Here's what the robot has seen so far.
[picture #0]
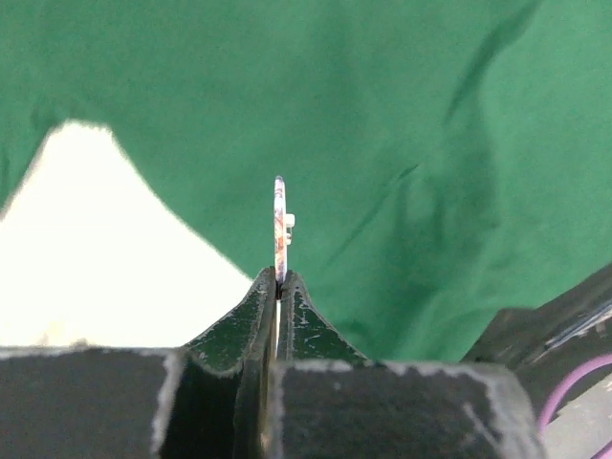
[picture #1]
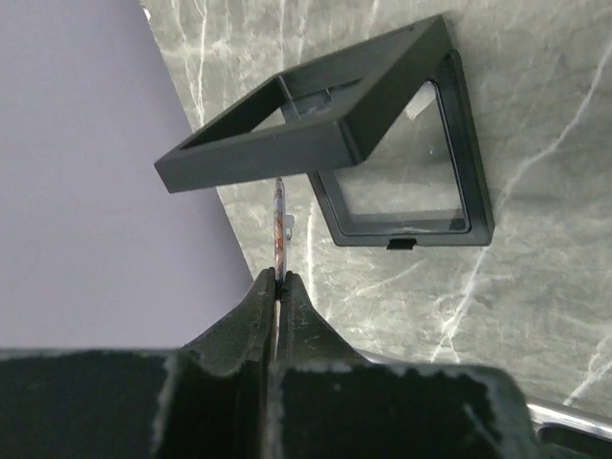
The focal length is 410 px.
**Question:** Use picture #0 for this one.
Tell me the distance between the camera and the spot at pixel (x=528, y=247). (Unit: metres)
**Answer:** Roughly 0.281 metres from the viewpoint.

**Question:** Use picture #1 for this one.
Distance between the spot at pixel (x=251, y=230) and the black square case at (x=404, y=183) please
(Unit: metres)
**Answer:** Around 0.109 metres, point to point.

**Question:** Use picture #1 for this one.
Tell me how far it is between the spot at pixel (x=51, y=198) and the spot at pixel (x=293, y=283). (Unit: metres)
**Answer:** Best guess: 0.129 metres.

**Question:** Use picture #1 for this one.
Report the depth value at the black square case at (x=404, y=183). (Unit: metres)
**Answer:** 0.159 metres.

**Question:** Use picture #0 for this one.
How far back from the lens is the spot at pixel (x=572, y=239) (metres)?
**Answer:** Around 0.294 metres.

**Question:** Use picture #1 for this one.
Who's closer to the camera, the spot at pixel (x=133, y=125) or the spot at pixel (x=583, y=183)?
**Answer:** Looks like the spot at pixel (x=583, y=183).

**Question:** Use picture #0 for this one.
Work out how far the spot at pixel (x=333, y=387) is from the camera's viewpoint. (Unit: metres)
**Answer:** About 0.032 metres.

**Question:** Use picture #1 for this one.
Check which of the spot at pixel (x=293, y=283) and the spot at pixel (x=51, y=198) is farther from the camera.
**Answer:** That would be the spot at pixel (x=51, y=198).

